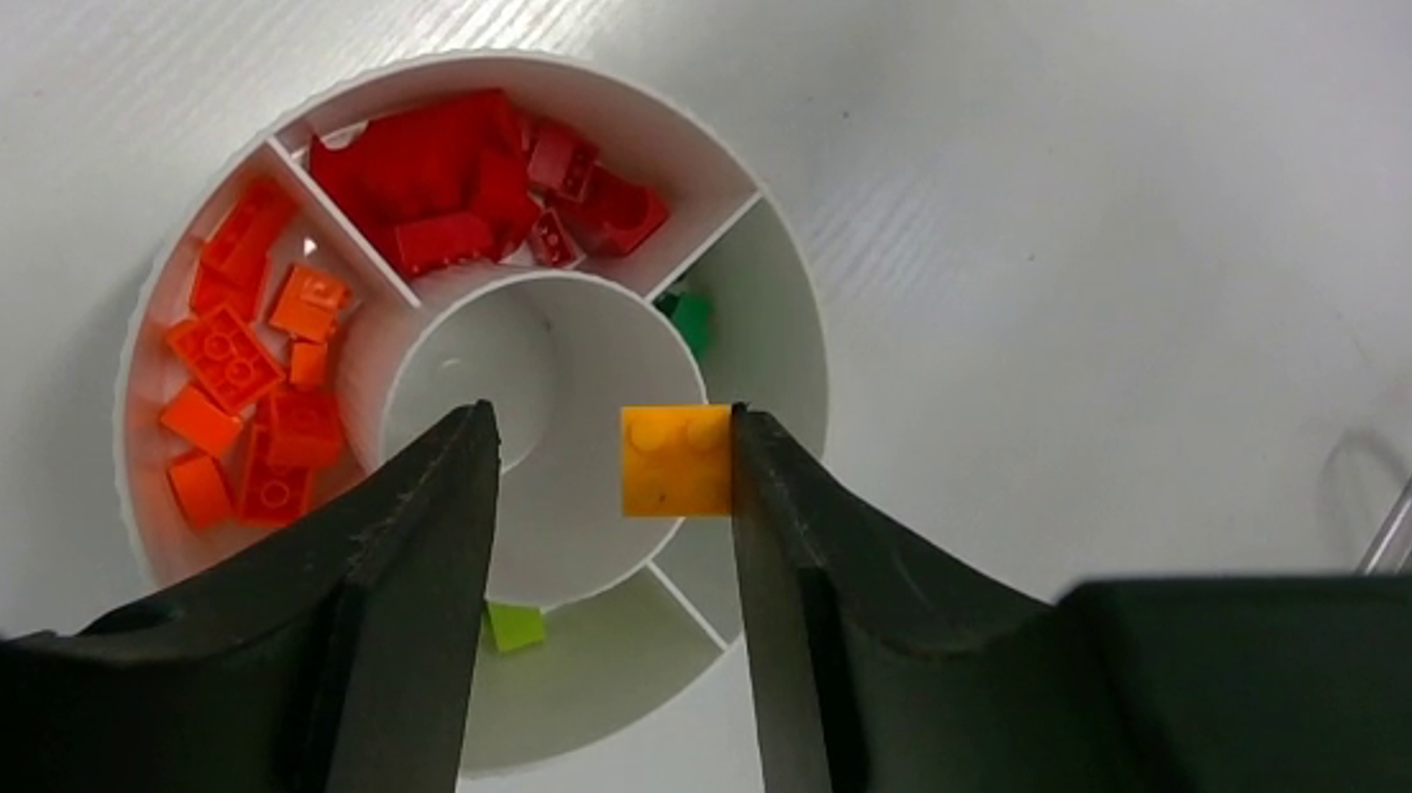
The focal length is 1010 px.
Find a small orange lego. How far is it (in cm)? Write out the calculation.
Position in the image: (676, 448)
Edge pixels: (676, 408), (676, 515)
Span in the image = 515 - 408 = 107 px
Physical span ≈ 1.6 cm
Distance from the camera = focal length · physical span / span in the image = 1010 · 1.6 / 107 = 15.1 cm
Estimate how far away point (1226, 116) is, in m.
0.407
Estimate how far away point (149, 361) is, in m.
0.212
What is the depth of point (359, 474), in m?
0.246
